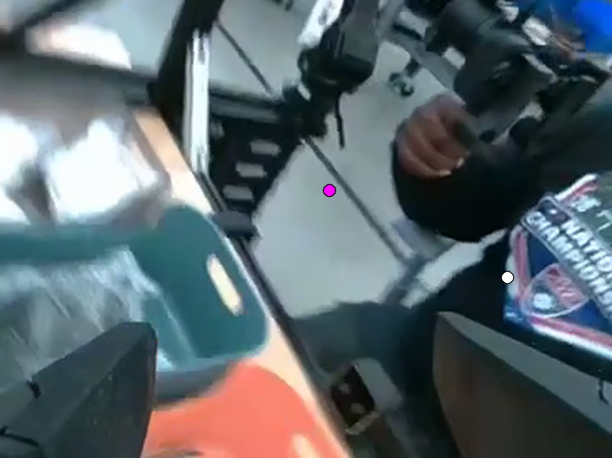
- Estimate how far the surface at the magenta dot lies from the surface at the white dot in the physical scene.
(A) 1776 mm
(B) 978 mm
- A
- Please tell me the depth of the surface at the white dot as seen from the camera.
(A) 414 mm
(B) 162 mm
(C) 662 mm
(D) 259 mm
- C
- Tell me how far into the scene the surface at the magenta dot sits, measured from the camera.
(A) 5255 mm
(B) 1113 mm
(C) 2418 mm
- C
